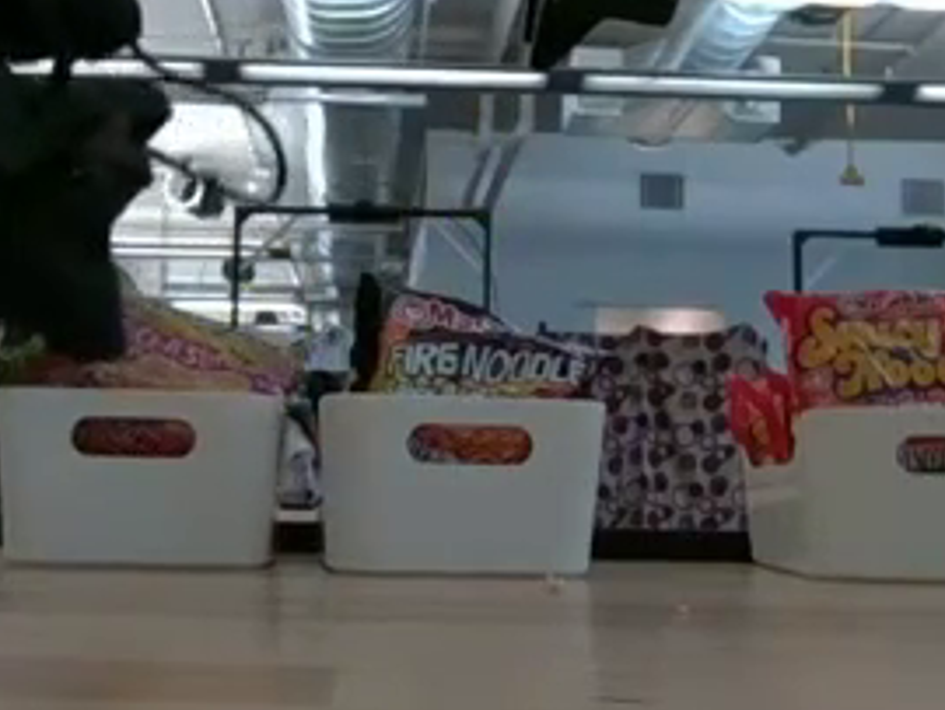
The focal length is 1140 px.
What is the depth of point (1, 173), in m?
0.52
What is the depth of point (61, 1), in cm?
57.2
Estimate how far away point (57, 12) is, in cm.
57.1
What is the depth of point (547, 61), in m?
0.62
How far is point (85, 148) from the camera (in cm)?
51.2
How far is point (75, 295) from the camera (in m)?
0.52
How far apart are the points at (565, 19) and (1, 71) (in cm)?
26.6
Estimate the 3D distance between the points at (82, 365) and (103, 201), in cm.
7.8
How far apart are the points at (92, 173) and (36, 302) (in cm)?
6.8
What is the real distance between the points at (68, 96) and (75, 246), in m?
0.08
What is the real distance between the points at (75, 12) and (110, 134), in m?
0.11
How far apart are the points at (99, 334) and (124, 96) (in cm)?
10.9
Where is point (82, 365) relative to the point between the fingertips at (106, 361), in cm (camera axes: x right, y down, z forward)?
-1.2, 0.2, 0.0
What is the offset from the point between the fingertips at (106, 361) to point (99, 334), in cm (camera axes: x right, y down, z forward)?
0.0, -1.3, -1.4
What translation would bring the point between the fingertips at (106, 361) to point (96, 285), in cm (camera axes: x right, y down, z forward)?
-0.2, -3.6, -1.0
